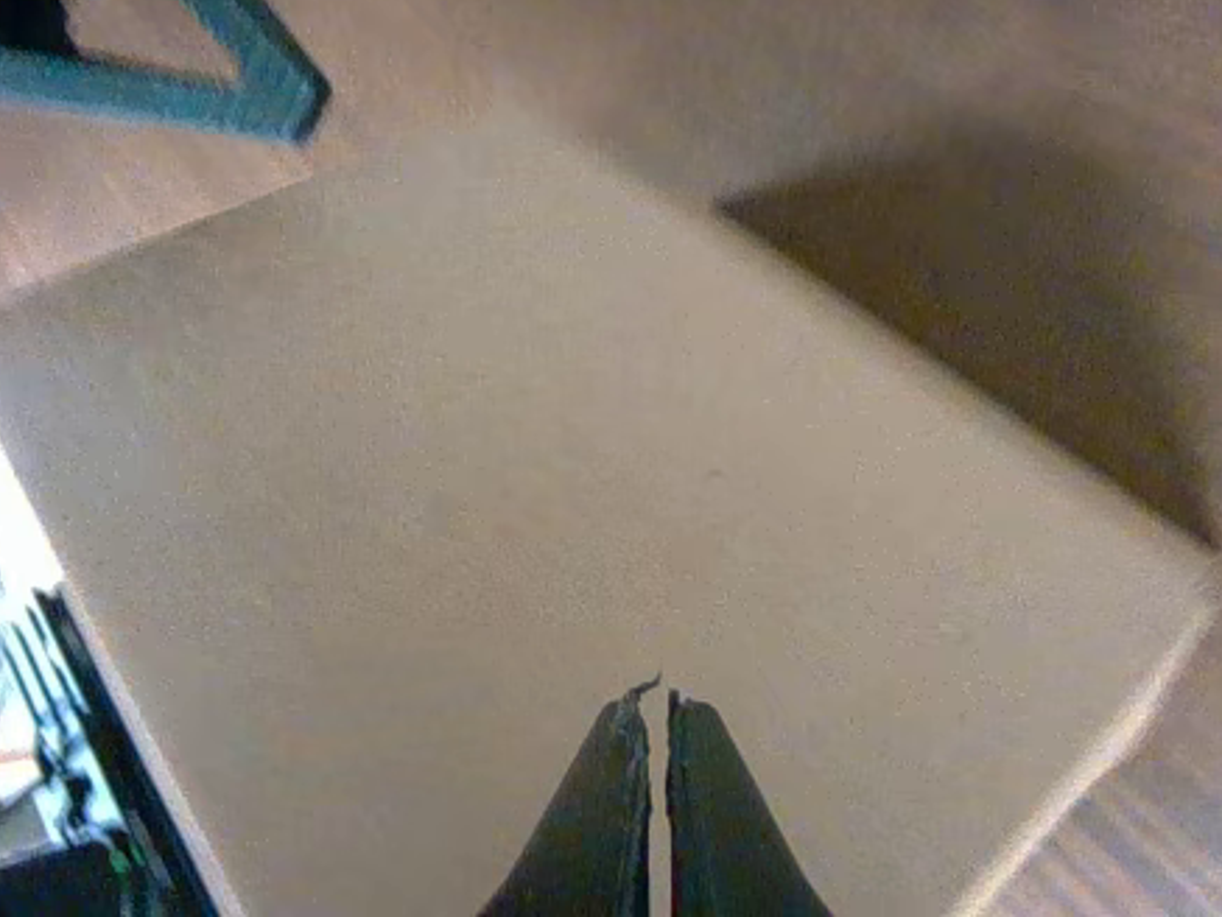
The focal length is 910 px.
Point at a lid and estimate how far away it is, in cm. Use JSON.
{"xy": [501, 443], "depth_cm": 16.8}
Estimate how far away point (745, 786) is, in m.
0.07
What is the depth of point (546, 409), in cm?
17.4
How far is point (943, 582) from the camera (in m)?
0.14
